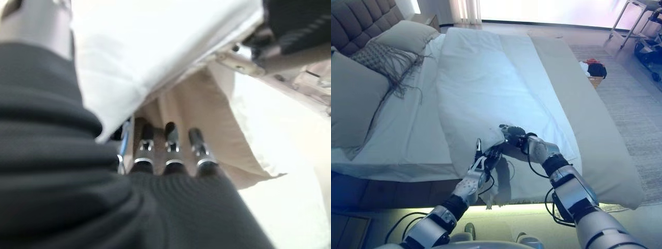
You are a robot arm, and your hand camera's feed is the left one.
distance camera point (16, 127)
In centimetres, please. 4.7 cm
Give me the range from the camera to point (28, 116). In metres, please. 0.048 m
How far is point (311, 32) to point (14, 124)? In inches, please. 5.6 in
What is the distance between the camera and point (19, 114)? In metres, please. 0.047 m
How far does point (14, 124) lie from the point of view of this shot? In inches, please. 1.8 in
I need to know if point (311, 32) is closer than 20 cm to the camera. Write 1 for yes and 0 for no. 1
